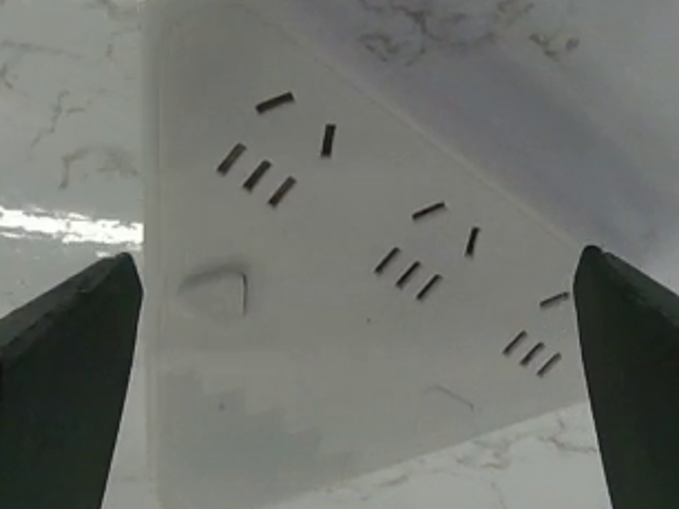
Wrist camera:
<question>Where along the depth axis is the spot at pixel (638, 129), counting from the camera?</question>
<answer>8.3 inches</answer>
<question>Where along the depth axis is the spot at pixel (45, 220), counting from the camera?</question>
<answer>8.7 inches</answer>
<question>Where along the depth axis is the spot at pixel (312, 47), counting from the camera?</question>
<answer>6.4 inches</answer>
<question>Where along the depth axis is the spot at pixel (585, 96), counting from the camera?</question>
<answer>8.1 inches</answer>
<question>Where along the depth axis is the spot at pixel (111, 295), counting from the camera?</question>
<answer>5.4 inches</answer>
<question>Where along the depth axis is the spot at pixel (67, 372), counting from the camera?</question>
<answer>4.6 inches</answer>
